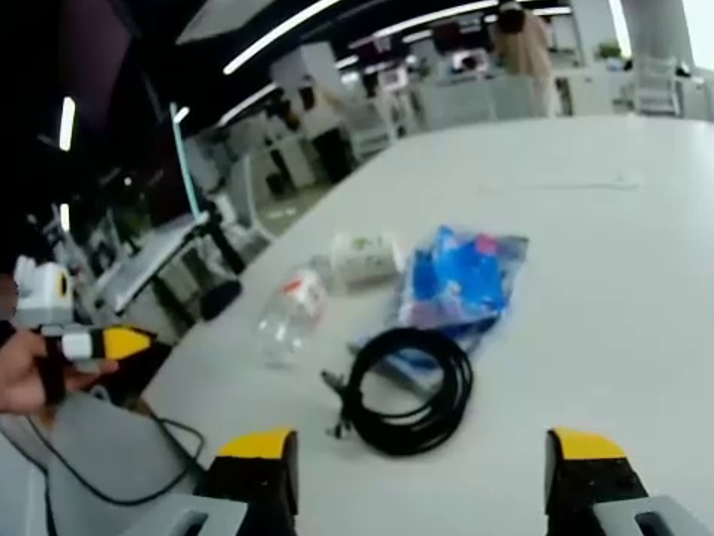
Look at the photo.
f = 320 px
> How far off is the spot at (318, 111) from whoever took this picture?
About 10.6ft.
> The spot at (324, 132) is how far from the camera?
It's about 11.0ft away.
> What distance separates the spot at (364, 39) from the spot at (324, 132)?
That's roughly 4.2ft.
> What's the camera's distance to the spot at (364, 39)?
Depth: 10.1ft.
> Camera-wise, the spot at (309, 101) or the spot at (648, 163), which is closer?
I'd say the spot at (648, 163).
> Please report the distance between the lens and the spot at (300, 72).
12.3ft from the camera.
